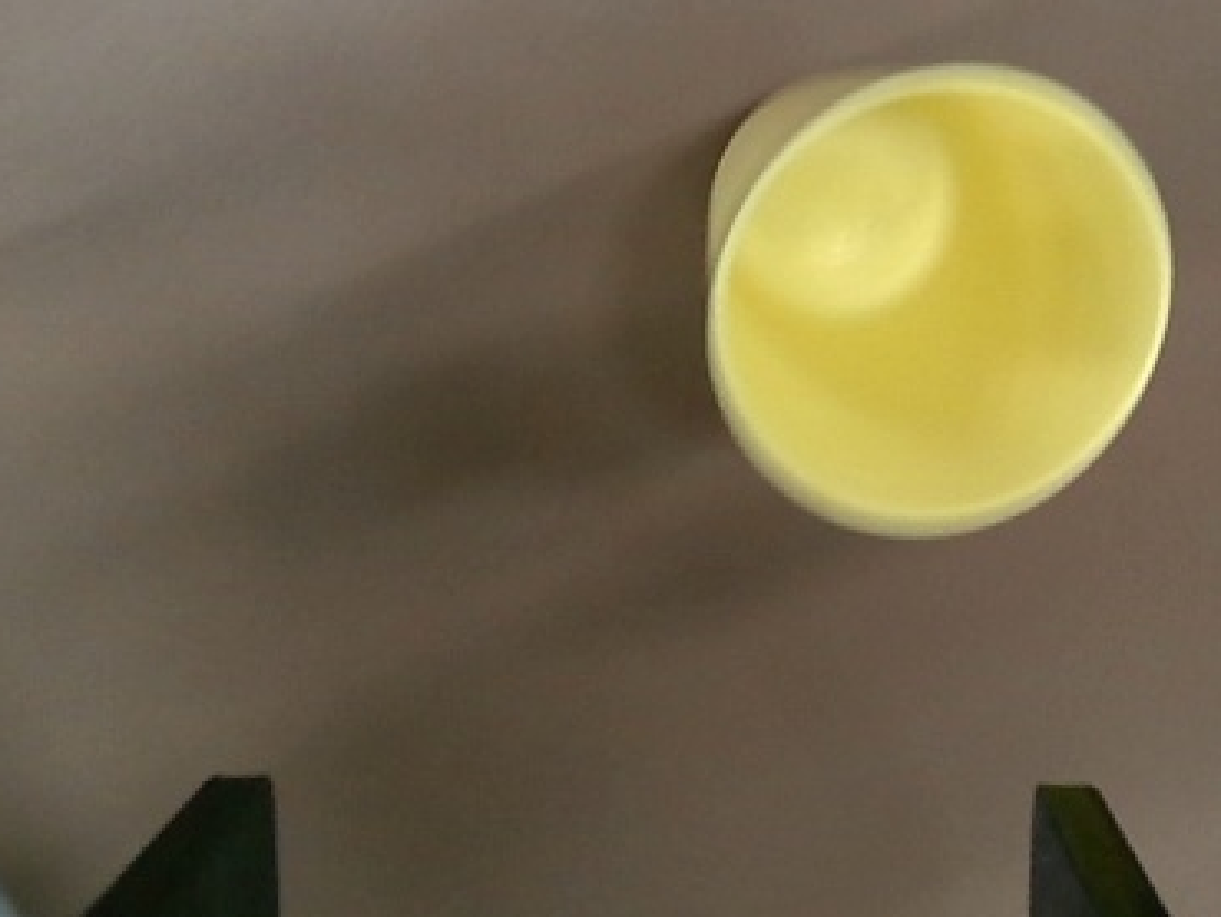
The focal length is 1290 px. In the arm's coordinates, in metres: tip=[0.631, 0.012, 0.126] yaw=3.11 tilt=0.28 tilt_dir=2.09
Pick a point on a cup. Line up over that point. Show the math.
Cup: at (941, 246)
Going straight down, the gripper lands at: (604, 414)
Offset right in the image ≈ 0.076 m
Offset up in the image ≈ 0.034 m
Image right, in the arm's axes = (cos(yaw), sin(yaw)) = (cos(3.11), sin(3.11)) = (-1.000, 0.032)
Image up, in the arm's axes = (-sin(yaw), cos(yaw)) = (-0.032, -1.000)
Move = offset right × image right + offset up × image up = 0.076 × (-1.000, 0.032) + 0.034 × (-0.032, -1.000) = (-0.077, -0.032) m
Target = tip + move = (0.631, 0.012) + (-0.077, -0.032) = (0.554, -0.020) m
Distance to move = √((-0.077)² + (-0.032)²) = 0.083 m
Lined up before moving (within 0.02 m)? 0.083 ≥ 0.02, so no
